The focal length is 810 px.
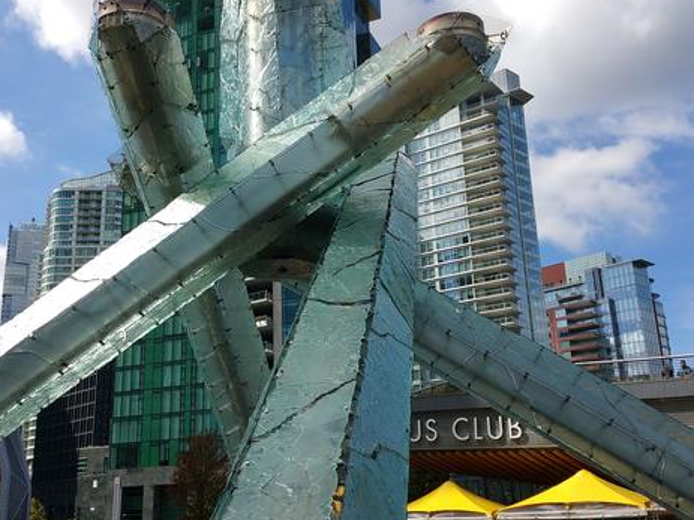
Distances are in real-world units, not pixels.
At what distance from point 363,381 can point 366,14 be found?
119 ft

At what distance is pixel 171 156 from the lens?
12675 millimetres

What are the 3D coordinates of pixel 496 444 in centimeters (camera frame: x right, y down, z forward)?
(478, 591, 2644)

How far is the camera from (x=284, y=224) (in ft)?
39.7

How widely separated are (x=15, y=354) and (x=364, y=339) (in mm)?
4260

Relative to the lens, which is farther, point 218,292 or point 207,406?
point 207,406

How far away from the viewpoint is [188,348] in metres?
71.5

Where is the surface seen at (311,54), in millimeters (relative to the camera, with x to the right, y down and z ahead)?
(-665, -3781, 14870)

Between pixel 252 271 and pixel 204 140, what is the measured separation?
2463 millimetres

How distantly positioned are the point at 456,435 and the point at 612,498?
8603 mm

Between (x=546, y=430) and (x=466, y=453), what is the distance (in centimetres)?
1439

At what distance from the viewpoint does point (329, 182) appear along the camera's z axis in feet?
38.0

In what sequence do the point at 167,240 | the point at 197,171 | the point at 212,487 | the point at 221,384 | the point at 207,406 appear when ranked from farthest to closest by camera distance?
the point at 207,406
the point at 212,487
the point at 221,384
the point at 197,171
the point at 167,240

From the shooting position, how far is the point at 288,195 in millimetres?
11134

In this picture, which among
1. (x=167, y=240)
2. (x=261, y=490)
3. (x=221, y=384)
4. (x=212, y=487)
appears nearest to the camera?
(x=261, y=490)

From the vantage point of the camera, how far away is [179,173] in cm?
1291

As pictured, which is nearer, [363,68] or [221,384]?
[363,68]

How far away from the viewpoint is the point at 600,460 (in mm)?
13502

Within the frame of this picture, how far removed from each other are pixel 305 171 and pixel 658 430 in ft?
23.7

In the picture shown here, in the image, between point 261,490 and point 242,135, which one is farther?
point 242,135

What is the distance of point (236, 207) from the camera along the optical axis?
1084 centimetres

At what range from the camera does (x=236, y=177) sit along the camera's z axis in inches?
438

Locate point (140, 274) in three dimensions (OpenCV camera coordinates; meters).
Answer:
(-2.65, 0.19, 10.24)
